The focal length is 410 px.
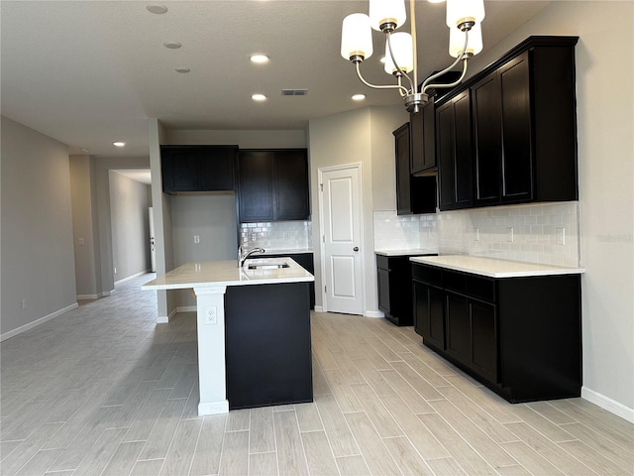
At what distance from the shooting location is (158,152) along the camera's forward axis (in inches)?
229

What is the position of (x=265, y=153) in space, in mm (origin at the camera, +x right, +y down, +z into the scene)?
(-793, -1317, 6406)

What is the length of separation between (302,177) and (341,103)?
4.85 ft

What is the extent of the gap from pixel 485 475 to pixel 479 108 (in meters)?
2.58

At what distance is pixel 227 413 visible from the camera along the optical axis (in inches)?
112

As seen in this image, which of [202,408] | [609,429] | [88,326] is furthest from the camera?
[88,326]

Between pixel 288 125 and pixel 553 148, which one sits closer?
pixel 553 148

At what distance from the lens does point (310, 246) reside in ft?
22.0

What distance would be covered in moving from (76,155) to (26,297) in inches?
145

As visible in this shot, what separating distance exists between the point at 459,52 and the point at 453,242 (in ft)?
8.48

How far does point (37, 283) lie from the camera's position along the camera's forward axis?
599 centimetres

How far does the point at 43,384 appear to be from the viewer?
140 inches

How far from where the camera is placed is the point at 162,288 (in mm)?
2719

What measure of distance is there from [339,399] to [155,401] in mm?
1380

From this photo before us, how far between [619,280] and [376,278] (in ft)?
10.5

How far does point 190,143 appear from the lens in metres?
6.54

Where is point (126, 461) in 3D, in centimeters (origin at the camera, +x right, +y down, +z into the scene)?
(-105, 123, 227)

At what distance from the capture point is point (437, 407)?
2.81 m

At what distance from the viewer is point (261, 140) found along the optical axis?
6.74 meters

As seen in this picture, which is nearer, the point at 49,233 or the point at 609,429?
the point at 609,429

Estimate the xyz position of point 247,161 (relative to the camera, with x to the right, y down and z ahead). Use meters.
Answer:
(-1.09, -1.19, 6.40)

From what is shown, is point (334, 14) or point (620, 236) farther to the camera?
point (334, 14)

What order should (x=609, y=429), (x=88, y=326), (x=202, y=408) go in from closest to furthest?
(x=609, y=429) → (x=202, y=408) → (x=88, y=326)
